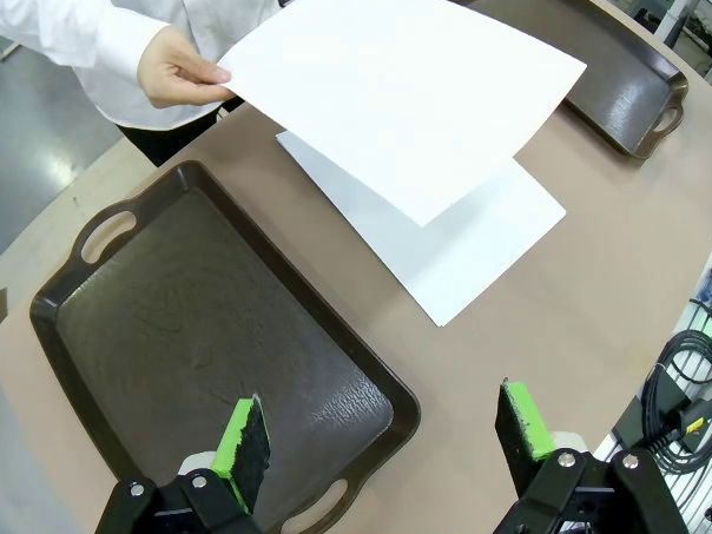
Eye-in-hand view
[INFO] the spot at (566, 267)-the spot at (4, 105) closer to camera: spot at (566, 267)
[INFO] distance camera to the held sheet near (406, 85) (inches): 12.6
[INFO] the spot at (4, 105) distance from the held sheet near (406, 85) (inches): 100.7
